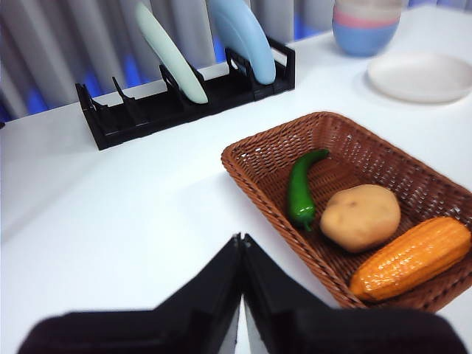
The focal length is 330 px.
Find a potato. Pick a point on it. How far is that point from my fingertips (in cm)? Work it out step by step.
Where the fingertips would meet: pixel (241, 245), depth ≈ 13.3 cm
Potato: pixel (361, 215), depth ≈ 34.5 cm
Ahead = object depth - fingertip depth = 34.5 - 13.3 = 21.2 cm
Right of the fingertips ≈ 12.3 cm
Down from the fingertips ≈ 1.2 cm
Distance = sqrt(ahead^2 + right^2 + down^2) = sqrt(21.2^2 + 12.3^2 + 1.2^2) = 24.5 cm
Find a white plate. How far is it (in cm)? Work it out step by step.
Position in the image: (158, 38)
Opposite edges: (160, 61), (178, 48)
Span in the image = sqrt((178 - 160)^2 + (61 - 48)^2) = 22 px
Actual span ≈ 3.7 cm
Distance from the camera = focal length * actual span / span in the image = 330 * 3.7 / 22 = 55.5 cm
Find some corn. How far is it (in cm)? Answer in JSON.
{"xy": [436, 243], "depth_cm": 30.9}
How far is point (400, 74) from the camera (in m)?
0.692
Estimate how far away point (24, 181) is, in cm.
52.6
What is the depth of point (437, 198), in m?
0.370
